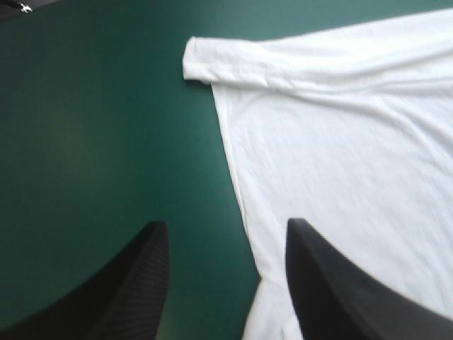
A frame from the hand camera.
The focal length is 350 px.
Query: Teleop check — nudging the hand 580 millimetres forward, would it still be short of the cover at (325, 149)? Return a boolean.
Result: False
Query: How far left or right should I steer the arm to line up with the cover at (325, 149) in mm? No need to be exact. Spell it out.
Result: One hundred thirteen millimetres to the right.
